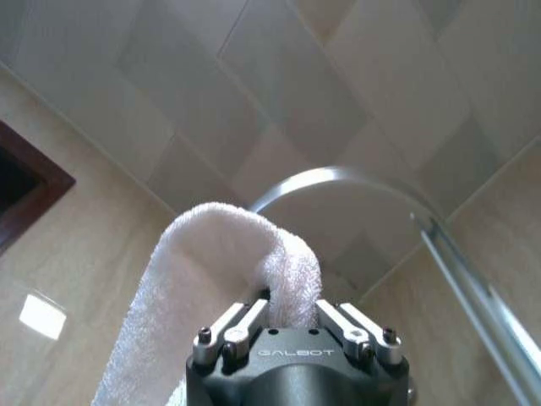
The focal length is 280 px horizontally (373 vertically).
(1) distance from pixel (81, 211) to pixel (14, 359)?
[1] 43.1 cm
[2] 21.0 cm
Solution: [1] 43.1 cm
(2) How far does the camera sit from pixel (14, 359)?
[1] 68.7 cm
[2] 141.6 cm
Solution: [1] 68.7 cm
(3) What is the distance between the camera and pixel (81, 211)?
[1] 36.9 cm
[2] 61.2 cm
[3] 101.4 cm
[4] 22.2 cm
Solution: [3] 101.4 cm
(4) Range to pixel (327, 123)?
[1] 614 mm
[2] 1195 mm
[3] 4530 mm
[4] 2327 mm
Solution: [2] 1195 mm
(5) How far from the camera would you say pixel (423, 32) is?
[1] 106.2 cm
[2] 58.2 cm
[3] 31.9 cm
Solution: [1] 106.2 cm
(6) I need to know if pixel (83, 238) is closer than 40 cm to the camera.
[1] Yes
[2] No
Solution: [2] No
